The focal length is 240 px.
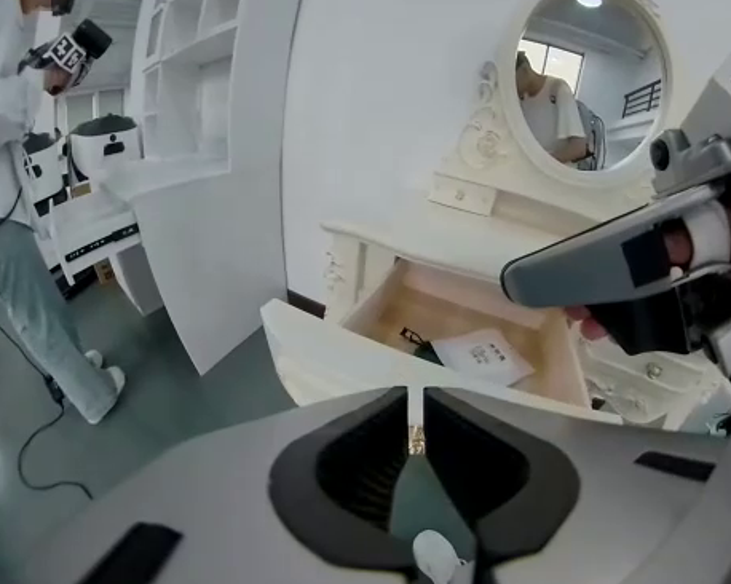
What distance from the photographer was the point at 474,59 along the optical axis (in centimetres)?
43.7

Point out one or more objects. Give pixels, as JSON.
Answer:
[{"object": "oval mirror", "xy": [586, 63]}]

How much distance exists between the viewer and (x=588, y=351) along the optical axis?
31.0 cm

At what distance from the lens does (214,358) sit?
997 millimetres

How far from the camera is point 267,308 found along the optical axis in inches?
10.66

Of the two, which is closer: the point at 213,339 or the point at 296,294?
the point at 213,339

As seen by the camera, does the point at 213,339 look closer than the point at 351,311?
No

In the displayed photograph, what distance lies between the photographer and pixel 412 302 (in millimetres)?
454

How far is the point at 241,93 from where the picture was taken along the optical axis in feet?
2.09

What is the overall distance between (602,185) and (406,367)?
2.342 feet

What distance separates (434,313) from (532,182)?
0.48 m

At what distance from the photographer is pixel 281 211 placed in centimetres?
105.5

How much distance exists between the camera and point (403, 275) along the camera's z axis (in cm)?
45.9

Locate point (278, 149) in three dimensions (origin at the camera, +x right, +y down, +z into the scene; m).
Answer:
(-0.372, -0.564, 0.884)

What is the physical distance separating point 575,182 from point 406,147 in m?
0.51

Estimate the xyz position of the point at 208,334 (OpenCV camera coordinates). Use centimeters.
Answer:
(-64.1, 17.5, 93.3)

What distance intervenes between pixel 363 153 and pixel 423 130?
0.740 feet

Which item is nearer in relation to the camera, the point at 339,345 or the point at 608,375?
the point at 339,345
